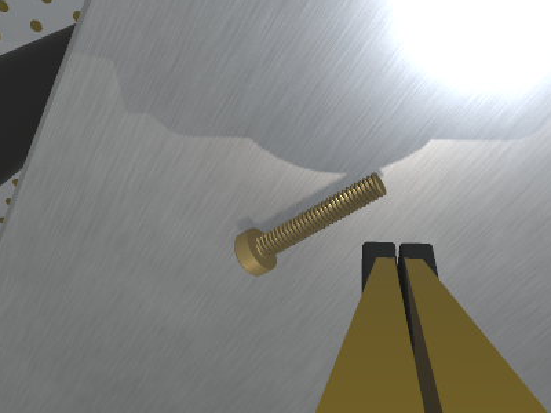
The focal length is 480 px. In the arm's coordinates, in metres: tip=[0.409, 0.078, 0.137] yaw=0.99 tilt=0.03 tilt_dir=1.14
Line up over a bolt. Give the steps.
Bolt: at (302, 226)
Spot straight below the gripper: (383, 163)
Offset right in the image ≈ -0.025 m
Offset up in the image ≈ -0.016 m
Image right, in the arm's axes = (cos(yaw), sin(yaw)) = (cos(0.99), sin(0.99)) = (0.549, 0.836)
Image up, in the arm's axes = (-sin(yaw), cos(yaw)) = (-0.836, 0.549)
Move = offset right × image right + offset up × image up = -0.025 × (0.549, 0.836) + (-0.016) × (-0.836, 0.549) = (0.000, -0.030) m
New position = tip + move = (0.409, 0.078) + (0.000, -0.030) = (0.409, 0.048) m
Distance to move = √(0.000² + (-0.030)²) = 0.030 m
Lined up to begin with (within 0.02 m)? 0.030 ≥ 0.02, so no
